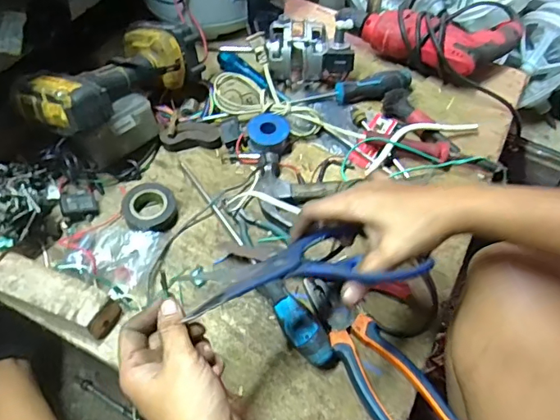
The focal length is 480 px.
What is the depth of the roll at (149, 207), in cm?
56.8
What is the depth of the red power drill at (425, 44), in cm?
73.7
